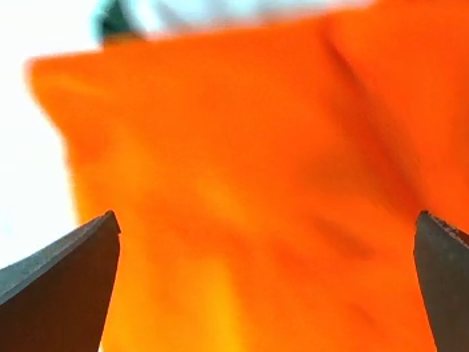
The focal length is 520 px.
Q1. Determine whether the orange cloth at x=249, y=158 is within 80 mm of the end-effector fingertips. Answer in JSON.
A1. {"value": true}

